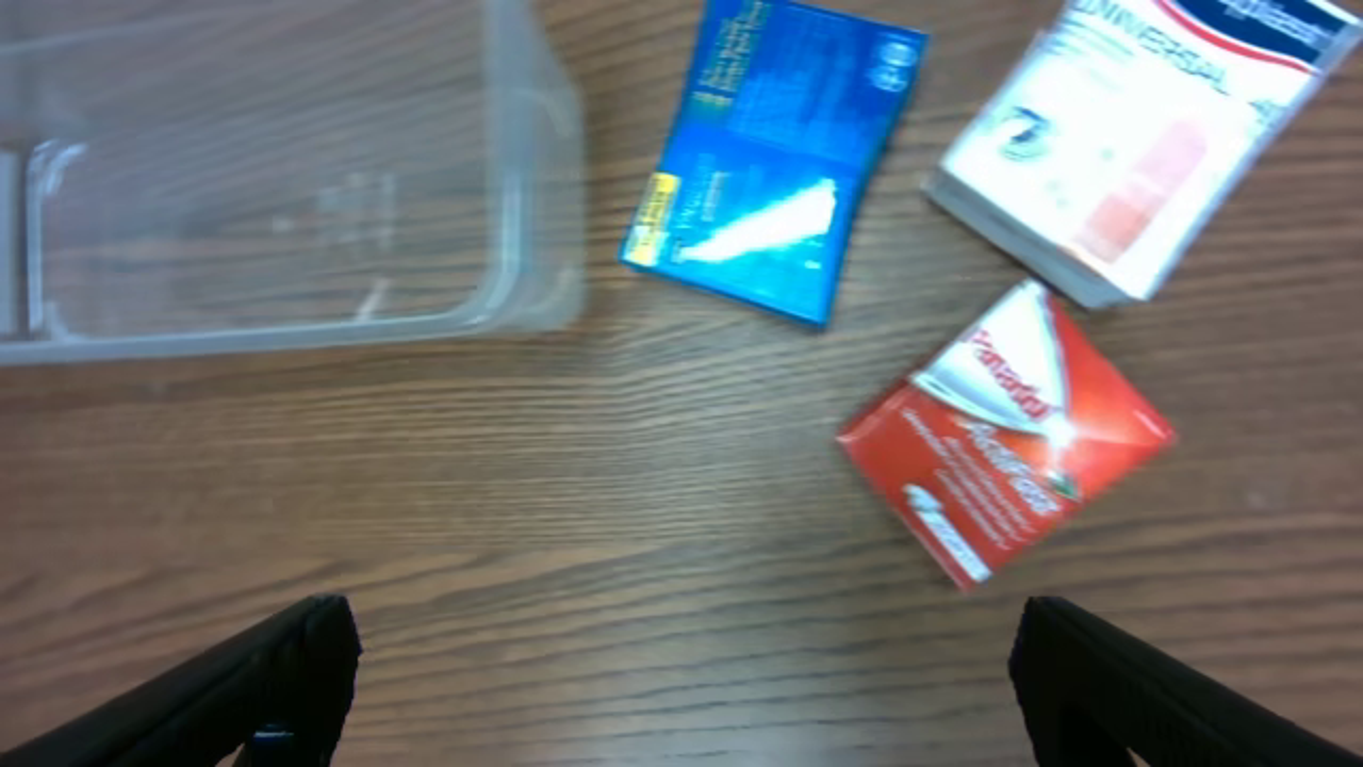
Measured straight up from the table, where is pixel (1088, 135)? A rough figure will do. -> 0.04 m
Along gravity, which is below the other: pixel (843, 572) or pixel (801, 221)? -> pixel (843, 572)
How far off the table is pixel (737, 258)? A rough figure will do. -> 0.03 m
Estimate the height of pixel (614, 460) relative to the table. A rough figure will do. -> 0.00 m
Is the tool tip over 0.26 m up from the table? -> no
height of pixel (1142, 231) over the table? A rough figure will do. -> 0.04 m
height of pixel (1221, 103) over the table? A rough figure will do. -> 0.04 m
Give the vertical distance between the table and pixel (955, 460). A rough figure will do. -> 0.03 m
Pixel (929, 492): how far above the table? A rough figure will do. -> 0.03 m
